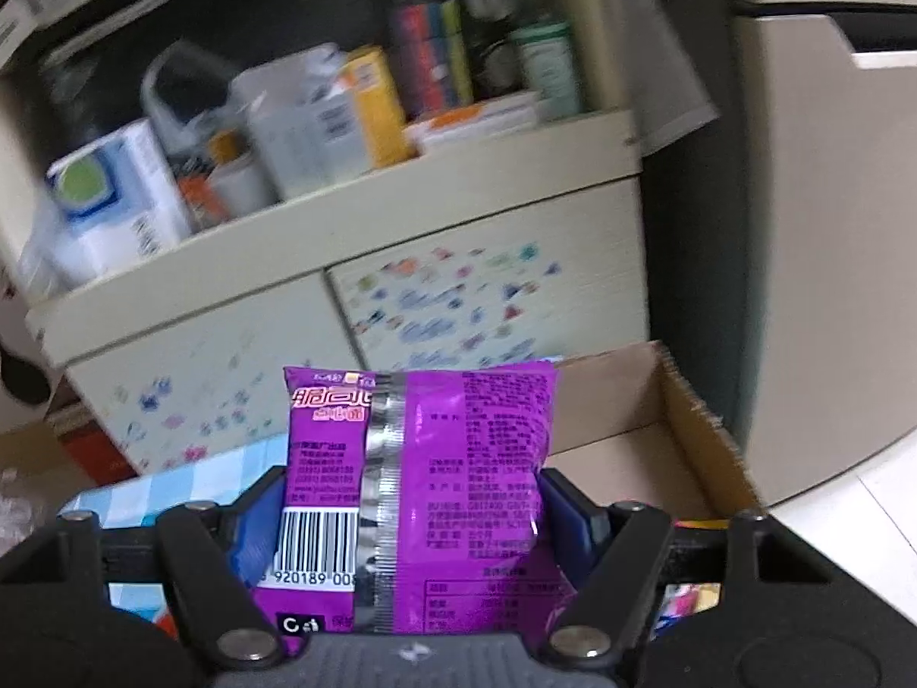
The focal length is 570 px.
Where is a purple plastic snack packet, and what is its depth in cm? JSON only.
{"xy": [409, 472], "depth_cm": 12.7}
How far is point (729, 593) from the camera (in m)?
0.061
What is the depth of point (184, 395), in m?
0.481
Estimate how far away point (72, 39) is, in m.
0.362
